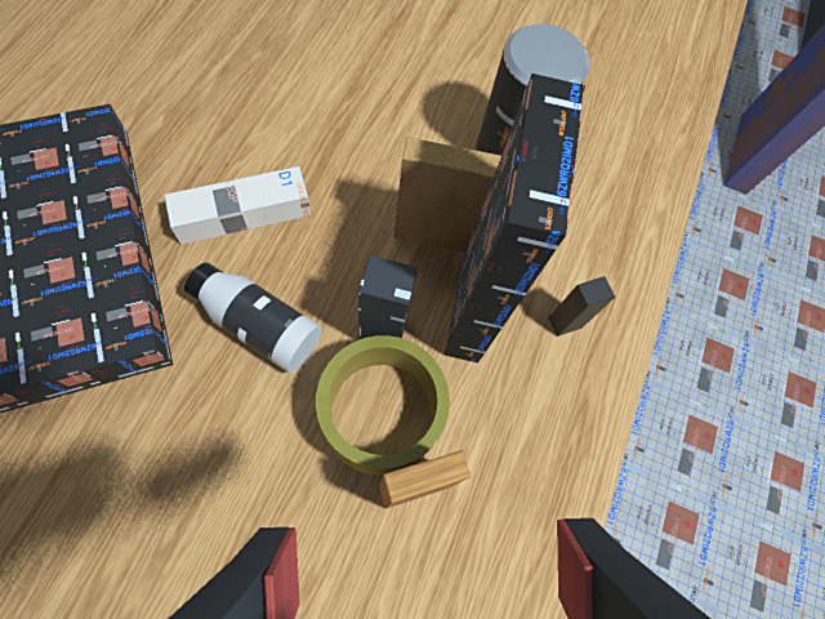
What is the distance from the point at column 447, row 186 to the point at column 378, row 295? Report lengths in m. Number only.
0.10
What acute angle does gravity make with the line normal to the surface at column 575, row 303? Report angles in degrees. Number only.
90
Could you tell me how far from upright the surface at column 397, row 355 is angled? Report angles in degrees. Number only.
1
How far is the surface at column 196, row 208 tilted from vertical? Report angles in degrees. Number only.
90
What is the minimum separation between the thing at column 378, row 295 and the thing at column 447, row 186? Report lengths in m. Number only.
0.07
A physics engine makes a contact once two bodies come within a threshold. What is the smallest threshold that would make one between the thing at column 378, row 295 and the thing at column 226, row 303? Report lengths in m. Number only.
0.03
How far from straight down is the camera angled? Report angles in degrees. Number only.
22
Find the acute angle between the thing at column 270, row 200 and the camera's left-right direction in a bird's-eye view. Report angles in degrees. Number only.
18
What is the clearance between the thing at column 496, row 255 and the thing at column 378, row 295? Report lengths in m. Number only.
0.04
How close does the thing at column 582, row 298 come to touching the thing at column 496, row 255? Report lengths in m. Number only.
0.05
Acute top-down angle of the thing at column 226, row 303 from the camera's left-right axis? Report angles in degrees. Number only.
33
